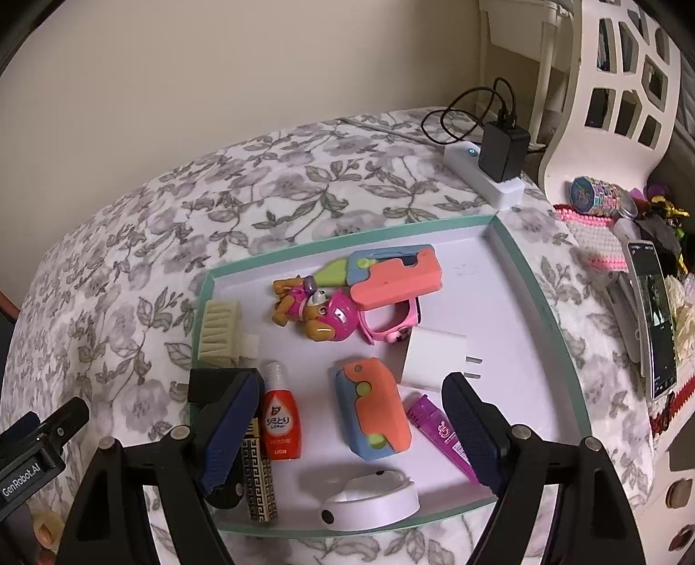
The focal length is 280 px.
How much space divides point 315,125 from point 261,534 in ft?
1.872

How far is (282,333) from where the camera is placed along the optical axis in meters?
0.230

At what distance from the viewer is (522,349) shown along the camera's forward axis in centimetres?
19.1

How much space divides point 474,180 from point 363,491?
337mm

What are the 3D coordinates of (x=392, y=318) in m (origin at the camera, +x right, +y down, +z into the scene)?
(0.037, 0.029, 0.224)

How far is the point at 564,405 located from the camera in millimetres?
152

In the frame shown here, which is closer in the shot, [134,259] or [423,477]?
[423,477]

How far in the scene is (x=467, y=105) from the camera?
48.6cm

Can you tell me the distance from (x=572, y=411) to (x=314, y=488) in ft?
0.666

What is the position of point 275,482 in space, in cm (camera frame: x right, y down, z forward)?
(-5.4, 14.5, 16.1)

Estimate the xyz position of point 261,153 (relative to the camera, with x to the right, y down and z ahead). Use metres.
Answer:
(-0.146, -0.223, 0.426)

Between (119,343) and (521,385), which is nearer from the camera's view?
(521,385)

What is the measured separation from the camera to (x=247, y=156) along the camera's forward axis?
0.429m

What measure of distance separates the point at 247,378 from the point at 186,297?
0.736 ft

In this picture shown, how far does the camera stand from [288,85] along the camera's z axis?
42.2 cm

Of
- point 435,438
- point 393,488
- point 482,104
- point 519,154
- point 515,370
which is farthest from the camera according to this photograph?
point 482,104

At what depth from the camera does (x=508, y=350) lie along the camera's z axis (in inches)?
7.61

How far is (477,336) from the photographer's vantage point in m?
0.205

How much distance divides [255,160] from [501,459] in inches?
18.81

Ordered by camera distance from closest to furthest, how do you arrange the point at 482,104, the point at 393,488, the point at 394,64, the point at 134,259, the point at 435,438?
1. the point at 393,488
2. the point at 435,438
3. the point at 134,259
4. the point at 394,64
5. the point at 482,104

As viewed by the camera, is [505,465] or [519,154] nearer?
[505,465]

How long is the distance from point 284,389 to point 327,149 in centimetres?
35.1

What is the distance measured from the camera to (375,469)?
160 millimetres
